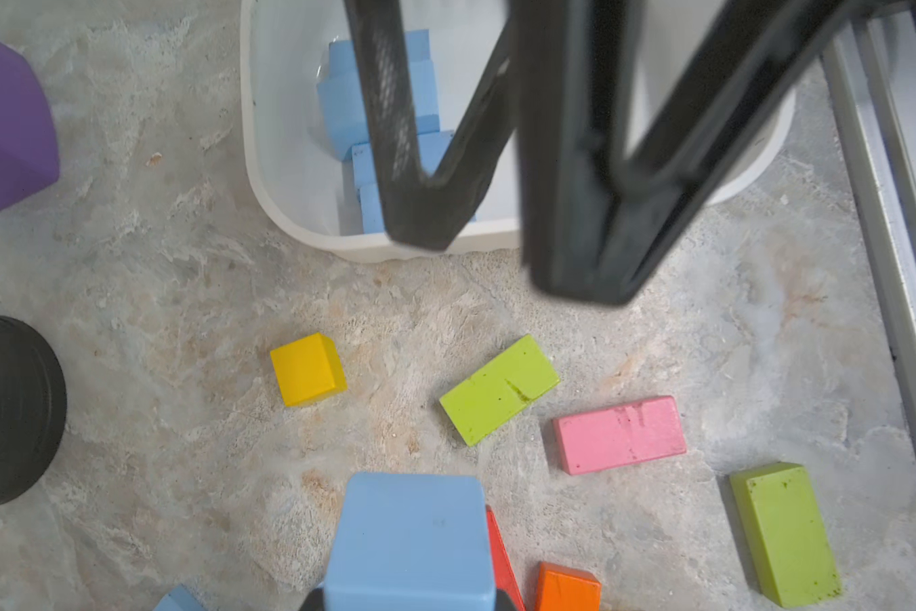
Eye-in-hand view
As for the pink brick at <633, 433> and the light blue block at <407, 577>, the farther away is the pink brick.
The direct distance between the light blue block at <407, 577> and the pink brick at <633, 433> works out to 8 in.
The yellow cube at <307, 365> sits 9 in from the camera.
